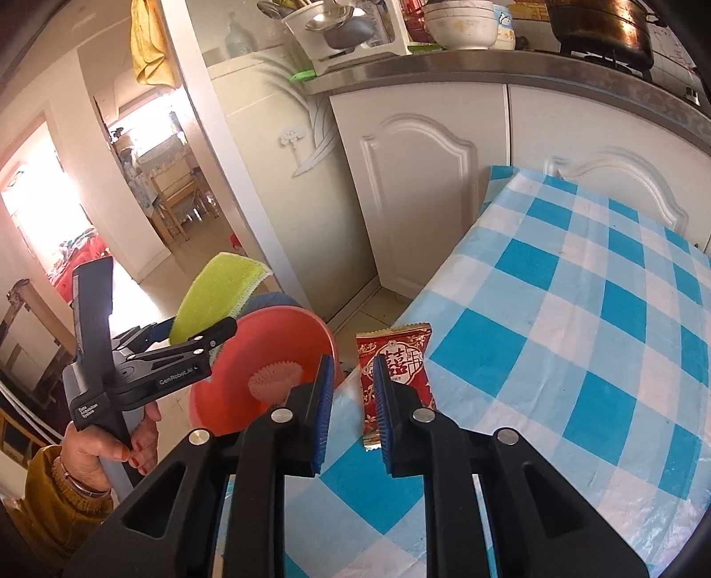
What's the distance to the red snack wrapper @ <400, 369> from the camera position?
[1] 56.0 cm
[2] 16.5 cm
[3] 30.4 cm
2
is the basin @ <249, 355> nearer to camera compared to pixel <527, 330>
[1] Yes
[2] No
2
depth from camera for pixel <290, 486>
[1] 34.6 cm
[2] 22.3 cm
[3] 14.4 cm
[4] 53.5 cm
3
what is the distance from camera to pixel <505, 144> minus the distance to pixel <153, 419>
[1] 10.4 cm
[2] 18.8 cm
2
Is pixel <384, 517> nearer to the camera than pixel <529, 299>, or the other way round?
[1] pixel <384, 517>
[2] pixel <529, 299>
1
